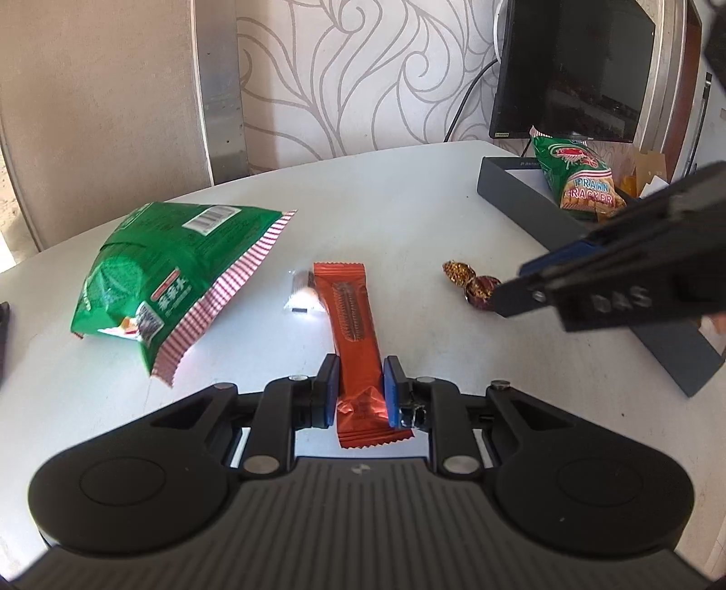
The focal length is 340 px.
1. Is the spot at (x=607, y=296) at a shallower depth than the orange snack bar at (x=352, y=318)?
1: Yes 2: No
1
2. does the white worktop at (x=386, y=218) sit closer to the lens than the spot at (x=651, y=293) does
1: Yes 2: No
2
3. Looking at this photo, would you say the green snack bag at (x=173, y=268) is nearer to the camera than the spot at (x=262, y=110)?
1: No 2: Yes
2
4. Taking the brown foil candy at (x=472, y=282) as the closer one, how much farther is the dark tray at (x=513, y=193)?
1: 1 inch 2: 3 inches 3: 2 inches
2
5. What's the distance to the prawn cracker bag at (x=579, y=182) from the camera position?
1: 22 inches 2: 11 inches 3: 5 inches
2
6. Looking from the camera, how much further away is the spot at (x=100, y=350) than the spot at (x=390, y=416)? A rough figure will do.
2 inches
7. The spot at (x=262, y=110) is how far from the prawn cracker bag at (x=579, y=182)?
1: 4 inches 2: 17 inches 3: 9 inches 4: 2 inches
2
